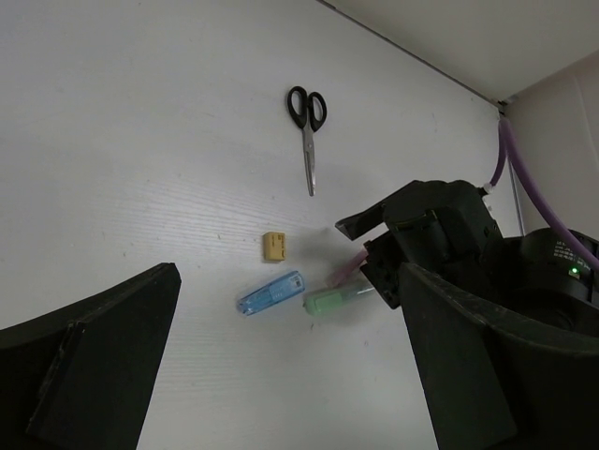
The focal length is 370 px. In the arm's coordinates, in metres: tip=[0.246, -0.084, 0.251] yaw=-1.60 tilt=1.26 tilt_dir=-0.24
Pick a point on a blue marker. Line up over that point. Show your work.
Blue marker: at (290, 285)
Going straight down, the gripper lands at: (157, 314)
Gap right in the picture ~ 0.141 m
Gap up in the picture ~ 0.038 m
Picture right, in the arm's axes = (cos(yaw), sin(yaw)) = (cos(-1.60), sin(-1.60)) = (-0.029, -1.000)
Picture up, in the arm's axes = (-sin(yaw), cos(yaw)) = (1.000, -0.029)
Move = gap right * picture right + gap up * picture up = 0.141 * (-0.029, -1.000) + 0.038 * (1.000, -0.029) = (0.034, -0.142) m
Goal = tip + move = (0.246, -0.084) + (0.034, -0.142) = (0.280, -0.226) m
Length of the move = sqrt(0.034**2 + (-0.142)**2) = 0.146 m
Lined up before the move (within 0.02 m)? 0.146 >= 0.02, so no
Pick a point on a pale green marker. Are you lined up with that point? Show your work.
Pale green marker: at (319, 304)
Going straight down, the gripper lands at: (157, 314)
Gap right in the picture ~ 0.183 m
Gap up in the picture ~ 0.019 m
Picture right, in the arm's axes = (cos(yaw), sin(yaw)) = (cos(-1.60), sin(-1.60)) = (-0.029, -1.000)
Picture up, in the arm's axes = (-sin(yaw), cos(yaw)) = (1.000, -0.029)
Move = gap right * picture right + gap up * picture up = 0.183 * (-0.029, -1.000) + 0.019 * (1.000, -0.029) = (0.014, -0.184) m
Goal = tip + move = (0.246, -0.084) + (0.014, -0.184) = (0.260, -0.268) m
Length of the move = sqrt(0.014**2 + (-0.184)**2) = 0.185 m
Lined up (within 0.02 m)? 0.185 >= 0.02, so no
